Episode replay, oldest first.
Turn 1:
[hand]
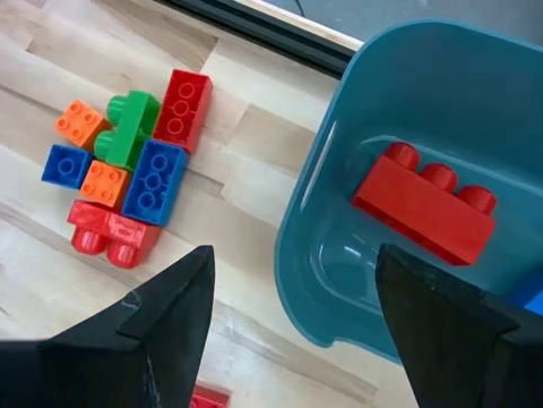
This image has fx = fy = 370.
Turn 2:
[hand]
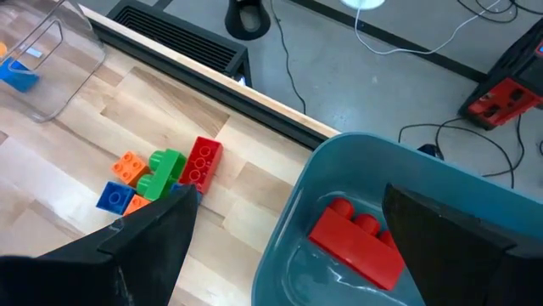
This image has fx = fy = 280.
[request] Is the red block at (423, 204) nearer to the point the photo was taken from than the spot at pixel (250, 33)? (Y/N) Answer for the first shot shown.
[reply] Y
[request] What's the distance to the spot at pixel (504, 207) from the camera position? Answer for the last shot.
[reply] About 23.4 centimetres.
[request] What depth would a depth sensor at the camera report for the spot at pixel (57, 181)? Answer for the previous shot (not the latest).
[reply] Maybe 29.6 centimetres.
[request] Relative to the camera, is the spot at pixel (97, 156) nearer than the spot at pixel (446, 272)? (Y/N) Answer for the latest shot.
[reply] N
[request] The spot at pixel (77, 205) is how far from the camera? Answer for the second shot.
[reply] The camera is 33.9 centimetres from the spot at pixel (77, 205).
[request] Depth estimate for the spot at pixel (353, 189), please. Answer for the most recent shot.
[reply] 32.3 centimetres, roughly.
